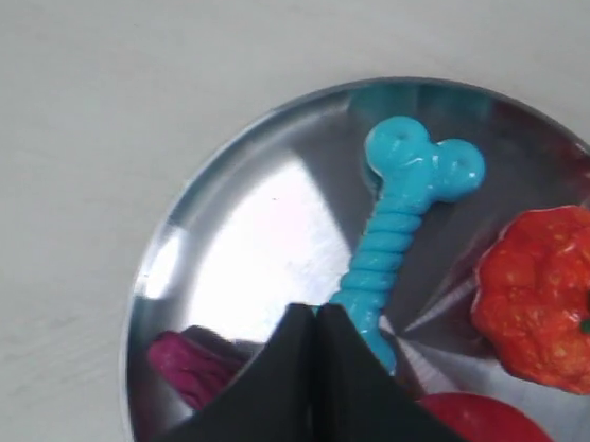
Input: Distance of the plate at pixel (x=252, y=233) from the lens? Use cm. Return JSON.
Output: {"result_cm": 26.6}
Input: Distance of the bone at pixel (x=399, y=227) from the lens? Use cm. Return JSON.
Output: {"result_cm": 24.7}
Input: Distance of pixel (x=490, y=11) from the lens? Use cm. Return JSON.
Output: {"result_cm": 29.0}
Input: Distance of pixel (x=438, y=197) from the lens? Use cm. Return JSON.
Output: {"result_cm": 25.3}
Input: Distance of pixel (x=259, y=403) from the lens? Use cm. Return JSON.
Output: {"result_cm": 7.5}
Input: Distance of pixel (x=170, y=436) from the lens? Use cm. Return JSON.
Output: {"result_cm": 6.4}
